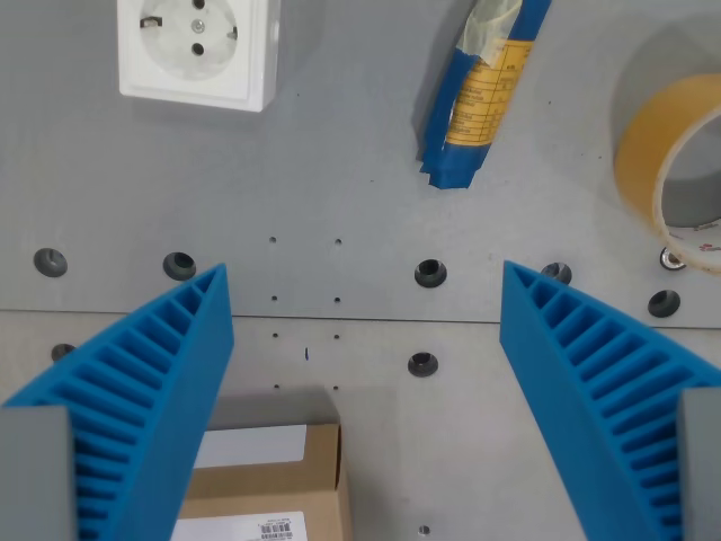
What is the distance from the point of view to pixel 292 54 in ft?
1.085

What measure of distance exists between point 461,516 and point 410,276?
18.5 centimetres

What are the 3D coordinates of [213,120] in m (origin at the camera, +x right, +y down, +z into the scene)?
(-0.076, -0.079, 0.344)

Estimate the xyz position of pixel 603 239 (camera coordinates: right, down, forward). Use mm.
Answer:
(131, -21, 375)

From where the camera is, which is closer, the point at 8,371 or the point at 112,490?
the point at 112,490

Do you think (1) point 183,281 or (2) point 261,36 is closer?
(2) point 261,36

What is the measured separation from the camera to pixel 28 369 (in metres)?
0.409

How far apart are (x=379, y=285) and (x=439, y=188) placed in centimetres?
8.1

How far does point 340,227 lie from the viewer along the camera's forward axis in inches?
14.58

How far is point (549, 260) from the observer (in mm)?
381

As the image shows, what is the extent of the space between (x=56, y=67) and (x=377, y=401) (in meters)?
0.254

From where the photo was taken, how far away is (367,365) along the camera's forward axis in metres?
0.409

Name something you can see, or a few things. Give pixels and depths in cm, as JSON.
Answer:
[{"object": "box", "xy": [270, 490], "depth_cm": 36.8}, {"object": "tape roll", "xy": [665, 169], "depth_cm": 30.5}, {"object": "socket", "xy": [199, 51], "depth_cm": 29.9}, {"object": "bag", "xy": [479, 96], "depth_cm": 30.6}]

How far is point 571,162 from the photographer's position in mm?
355

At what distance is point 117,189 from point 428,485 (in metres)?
0.267

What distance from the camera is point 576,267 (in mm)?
382

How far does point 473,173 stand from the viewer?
334 mm

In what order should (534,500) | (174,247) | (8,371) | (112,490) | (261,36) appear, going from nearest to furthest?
1. (112,490)
2. (261,36)
3. (174,247)
4. (8,371)
5. (534,500)
